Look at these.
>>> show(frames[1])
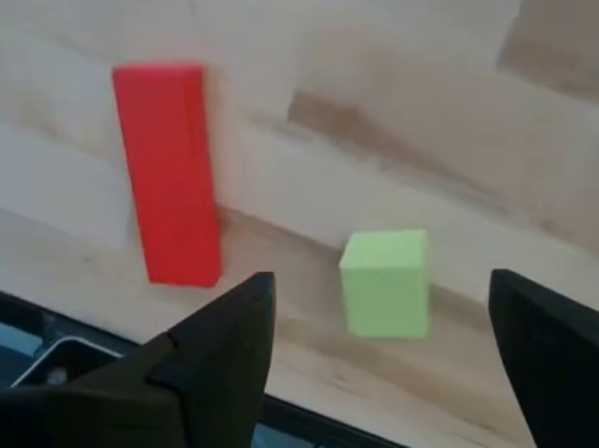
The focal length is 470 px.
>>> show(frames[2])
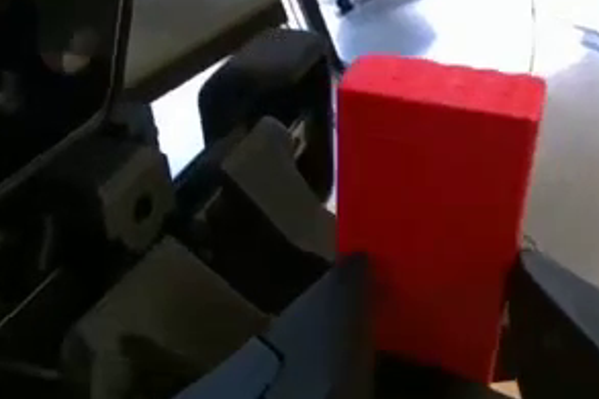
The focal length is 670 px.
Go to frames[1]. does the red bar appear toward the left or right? left
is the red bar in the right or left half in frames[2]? right
